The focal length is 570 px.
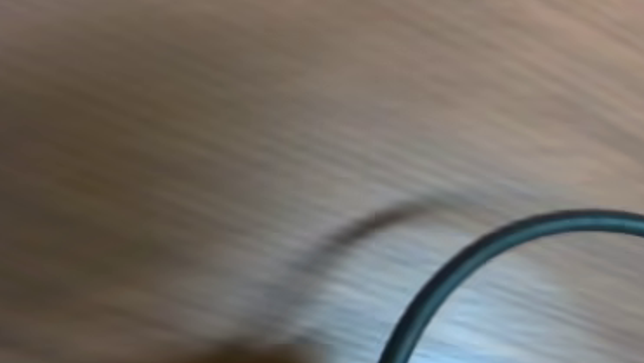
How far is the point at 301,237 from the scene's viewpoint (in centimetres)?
12.5

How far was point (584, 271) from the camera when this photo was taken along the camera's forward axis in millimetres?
135

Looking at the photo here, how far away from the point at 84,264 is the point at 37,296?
0.01m

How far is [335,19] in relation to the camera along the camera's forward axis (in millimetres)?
138

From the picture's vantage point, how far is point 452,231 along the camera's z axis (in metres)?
0.13

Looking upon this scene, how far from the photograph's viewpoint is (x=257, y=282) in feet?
0.40

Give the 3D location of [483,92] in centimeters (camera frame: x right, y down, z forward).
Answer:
(4.1, -2.2, 14.1)

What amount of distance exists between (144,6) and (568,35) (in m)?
0.11

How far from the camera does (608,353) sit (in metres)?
0.13

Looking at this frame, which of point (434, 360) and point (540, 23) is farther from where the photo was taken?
point (540, 23)

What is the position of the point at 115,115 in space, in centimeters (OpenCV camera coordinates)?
(-4.3, -1.4, 12.4)

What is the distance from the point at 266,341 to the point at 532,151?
0.08 metres

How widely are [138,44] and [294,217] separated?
51 mm

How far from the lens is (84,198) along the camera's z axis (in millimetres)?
119

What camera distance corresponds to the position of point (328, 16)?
138mm

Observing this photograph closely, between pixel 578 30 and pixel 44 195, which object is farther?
pixel 578 30

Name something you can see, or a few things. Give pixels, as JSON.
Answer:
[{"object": "black cable", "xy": [603, 224]}]
